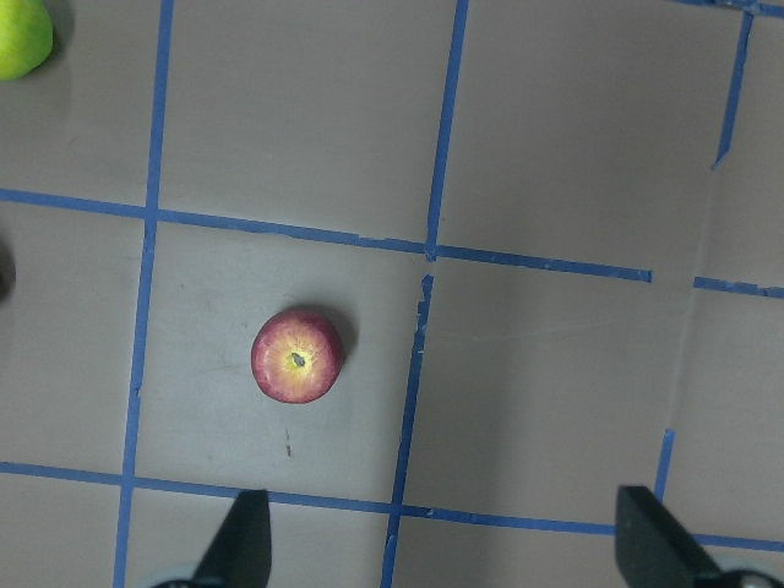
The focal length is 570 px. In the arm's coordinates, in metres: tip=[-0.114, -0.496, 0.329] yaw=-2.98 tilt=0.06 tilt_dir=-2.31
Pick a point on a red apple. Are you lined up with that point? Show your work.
Red apple: at (298, 348)
Where the gripper would land: (395, 332)
Error right in the picture ≈ -0.076 m
Error up in the picture ≈ -0.002 m
Picture right, in the arm's axes = (cos(yaw), sin(yaw)) = (cos(-2.98), sin(-2.98)) = (-0.987, -0.161)
Picture up, in the arm's axes = (-sin(yaw), cos(yaw)) = (0.161, -0.987)
Move = error right × picture right + error up × picture up = -0.076 × (-0.987, -0.161) + (-0.002) × (0.161, -0.987) = (0.075, 0.014) m
Goal = tip + move = (-0.114, -0.496) + (0.075, 0.014) = (-0.039, -0.482) m
Length of the move = √(0.075² + 0.014²) = 0.076 m
Lined up (within 0.02 m)? 0.076 ≥ 0.02, so no
